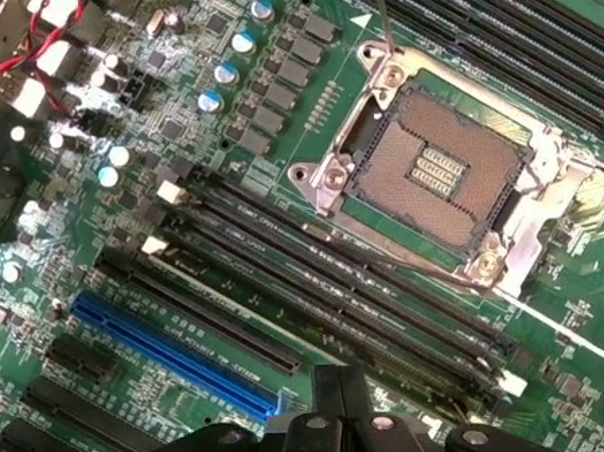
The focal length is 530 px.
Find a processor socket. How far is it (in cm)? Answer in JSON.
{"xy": [437, 171], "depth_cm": 21.3}
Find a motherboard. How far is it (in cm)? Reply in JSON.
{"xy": [276, 193], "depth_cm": 21.4}
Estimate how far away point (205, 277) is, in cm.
19.4
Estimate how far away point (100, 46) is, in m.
0.213
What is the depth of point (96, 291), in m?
0.217
